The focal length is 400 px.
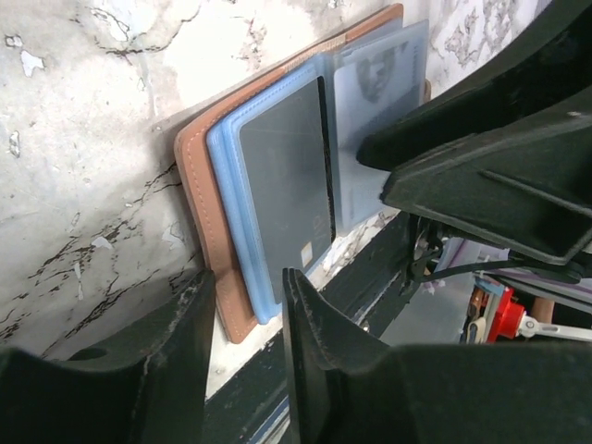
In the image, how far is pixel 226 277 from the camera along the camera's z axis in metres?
0.15

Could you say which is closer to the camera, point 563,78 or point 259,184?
point 259,184

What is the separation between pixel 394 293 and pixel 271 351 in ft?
0.59

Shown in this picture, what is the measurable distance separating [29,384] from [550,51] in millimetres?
204

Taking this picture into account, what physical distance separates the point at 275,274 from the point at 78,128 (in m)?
0.10

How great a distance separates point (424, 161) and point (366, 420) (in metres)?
0.13

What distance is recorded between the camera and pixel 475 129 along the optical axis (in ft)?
0.60

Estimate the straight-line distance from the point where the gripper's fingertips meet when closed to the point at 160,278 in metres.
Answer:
0.03

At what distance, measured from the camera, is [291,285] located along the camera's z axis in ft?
0.40

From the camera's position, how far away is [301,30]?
157 mm

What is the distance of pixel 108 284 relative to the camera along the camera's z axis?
117 mm

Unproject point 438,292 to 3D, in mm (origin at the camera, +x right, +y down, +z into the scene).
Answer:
(186, 93, 535)

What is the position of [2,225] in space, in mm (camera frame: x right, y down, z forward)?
(-68, 1, 88)

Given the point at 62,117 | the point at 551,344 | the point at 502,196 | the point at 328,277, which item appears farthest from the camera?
the point at 328,277

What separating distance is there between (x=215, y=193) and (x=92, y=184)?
4.1cm

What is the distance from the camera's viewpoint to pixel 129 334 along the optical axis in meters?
0.08

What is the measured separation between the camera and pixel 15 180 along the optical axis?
3.46 inches

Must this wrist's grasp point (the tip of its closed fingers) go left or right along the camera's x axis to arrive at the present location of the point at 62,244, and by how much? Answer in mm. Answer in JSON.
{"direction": "left", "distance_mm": 45}

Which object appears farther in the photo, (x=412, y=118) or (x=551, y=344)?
(x=412, y=118)

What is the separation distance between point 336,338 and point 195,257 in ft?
0.25

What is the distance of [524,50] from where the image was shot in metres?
0.17

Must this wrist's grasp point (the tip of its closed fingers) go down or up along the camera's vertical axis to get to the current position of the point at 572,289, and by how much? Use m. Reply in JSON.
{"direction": "down", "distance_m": 0.086}

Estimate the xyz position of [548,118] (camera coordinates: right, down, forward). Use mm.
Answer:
(88, -36, 145)

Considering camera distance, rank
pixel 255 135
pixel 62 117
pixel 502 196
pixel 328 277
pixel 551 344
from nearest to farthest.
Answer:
pixel 551 344 → pixel 62 117 → pixel 255 135 → pixel 502 196 → pixel 328 277

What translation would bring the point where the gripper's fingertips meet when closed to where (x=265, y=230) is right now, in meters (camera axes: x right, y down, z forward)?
(0.005, -0.017, 0.010)

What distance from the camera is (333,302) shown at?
26.5 centimetres

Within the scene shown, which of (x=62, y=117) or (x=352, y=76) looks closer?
(x=62, y=117)
